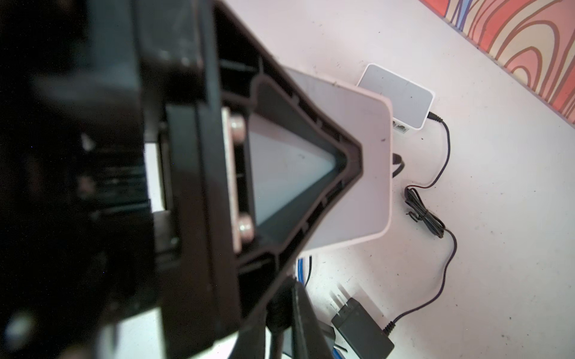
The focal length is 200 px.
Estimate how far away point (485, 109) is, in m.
0.307
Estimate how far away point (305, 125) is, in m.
0.068
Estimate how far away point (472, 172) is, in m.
0.279
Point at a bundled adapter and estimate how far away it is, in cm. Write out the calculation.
Pixel: (364, 335)
Endpoints: (349, 344), (375, 322)
Apparent size = sqrt((375 - 349)^2 + (344 - 322)^2) = 34 px
Actual size: about 3.4 cm
Depth = focal length * actual size / apparent size = 200 * 3.4 / 34 = 20.0 cm
